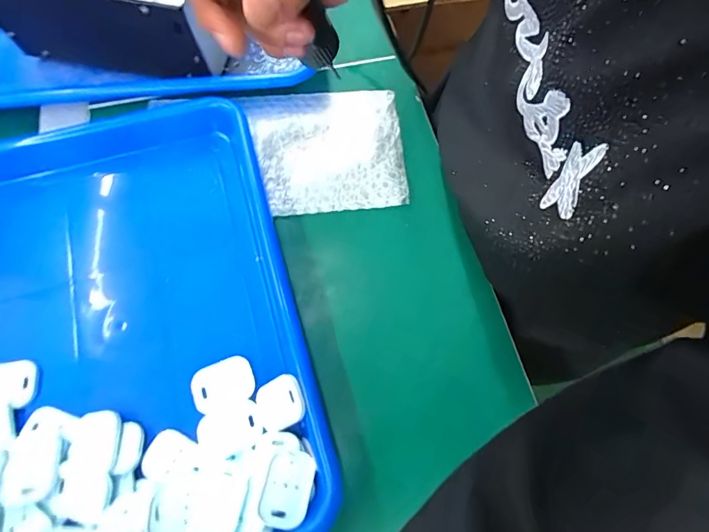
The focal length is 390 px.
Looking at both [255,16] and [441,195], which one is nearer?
[255,16]

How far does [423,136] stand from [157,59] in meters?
0.41

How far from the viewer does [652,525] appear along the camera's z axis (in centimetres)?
6.1

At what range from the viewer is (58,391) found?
0.893 ft

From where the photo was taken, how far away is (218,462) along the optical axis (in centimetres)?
24.8

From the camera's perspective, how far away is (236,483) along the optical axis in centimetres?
24.0

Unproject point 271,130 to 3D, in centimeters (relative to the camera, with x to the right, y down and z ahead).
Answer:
(-6.9, -11.5, 33.6)

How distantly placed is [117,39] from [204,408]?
464 mm

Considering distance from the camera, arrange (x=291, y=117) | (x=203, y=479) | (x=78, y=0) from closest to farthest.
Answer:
(x=203, y=479) → (x=291, y=117) → (x=78, y=0)

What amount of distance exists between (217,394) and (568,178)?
243mm

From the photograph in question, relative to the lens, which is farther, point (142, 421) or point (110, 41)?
point (110, 41)

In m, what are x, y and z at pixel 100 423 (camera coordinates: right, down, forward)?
(-0.160, 0.099, 0.252)

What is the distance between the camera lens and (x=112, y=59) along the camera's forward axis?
0.48 metres

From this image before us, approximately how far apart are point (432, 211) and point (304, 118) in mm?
138

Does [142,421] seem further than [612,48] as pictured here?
Yes

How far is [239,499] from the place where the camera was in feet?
0.77

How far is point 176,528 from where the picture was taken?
0.755ft

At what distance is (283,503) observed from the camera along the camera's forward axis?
228 millimetres

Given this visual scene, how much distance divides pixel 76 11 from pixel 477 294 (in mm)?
499

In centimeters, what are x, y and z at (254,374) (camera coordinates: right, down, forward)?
(-6.8, 7.4, 27.1)

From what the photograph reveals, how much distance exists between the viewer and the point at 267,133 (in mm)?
335

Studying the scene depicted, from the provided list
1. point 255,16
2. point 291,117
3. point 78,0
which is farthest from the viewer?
point 78,0

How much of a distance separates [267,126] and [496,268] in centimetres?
22.2
